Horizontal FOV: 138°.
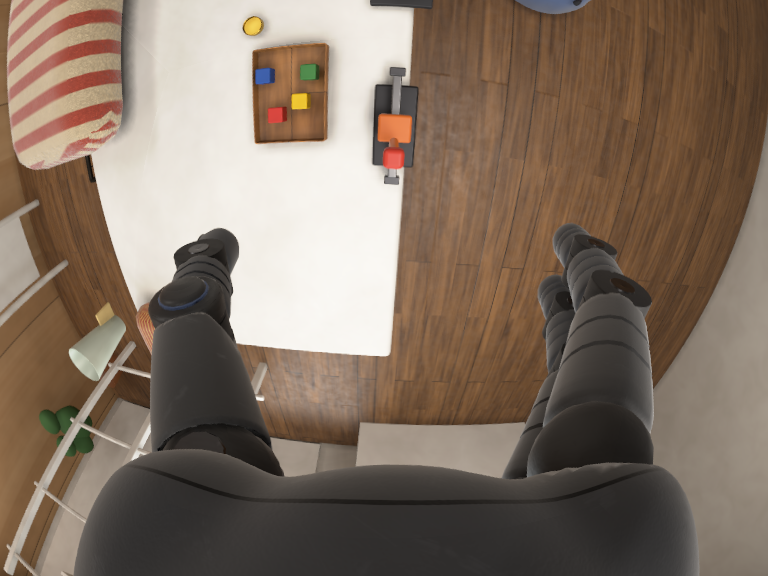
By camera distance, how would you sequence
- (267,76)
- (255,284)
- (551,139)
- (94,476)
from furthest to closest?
(94,476), (551,139), (255,284), (267,76)

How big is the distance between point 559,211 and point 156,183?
1.849 meters

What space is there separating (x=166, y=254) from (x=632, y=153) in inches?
89.92

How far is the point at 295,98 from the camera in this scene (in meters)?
0.618

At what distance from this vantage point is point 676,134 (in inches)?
46.98

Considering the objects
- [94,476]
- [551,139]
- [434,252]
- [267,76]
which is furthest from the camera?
[94,476]

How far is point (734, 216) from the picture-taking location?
138.7cm

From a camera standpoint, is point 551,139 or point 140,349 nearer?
point 551,139

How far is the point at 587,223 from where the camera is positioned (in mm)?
1578

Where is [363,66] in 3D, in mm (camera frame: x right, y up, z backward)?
(-47, 509, -610)

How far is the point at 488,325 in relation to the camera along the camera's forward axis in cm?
200.2

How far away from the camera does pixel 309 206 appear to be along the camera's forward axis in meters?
0.807

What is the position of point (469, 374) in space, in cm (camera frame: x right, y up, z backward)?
(63.8, -64.5, -226.4)

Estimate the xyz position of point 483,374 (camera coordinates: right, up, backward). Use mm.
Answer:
(749, -651, -2263)

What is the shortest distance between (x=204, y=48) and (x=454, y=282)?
64.84 inches

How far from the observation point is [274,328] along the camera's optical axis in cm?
104.4

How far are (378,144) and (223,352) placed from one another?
717 mm

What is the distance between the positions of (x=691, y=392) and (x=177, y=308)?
3.639 metres

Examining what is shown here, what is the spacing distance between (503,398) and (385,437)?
3.396 feet

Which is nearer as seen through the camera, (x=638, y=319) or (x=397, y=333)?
(x=638, y=319)

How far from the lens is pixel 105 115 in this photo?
0.514 meters

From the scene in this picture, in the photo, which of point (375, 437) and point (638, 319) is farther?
point (375, 437)

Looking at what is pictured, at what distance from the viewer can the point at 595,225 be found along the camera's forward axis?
1580 mm
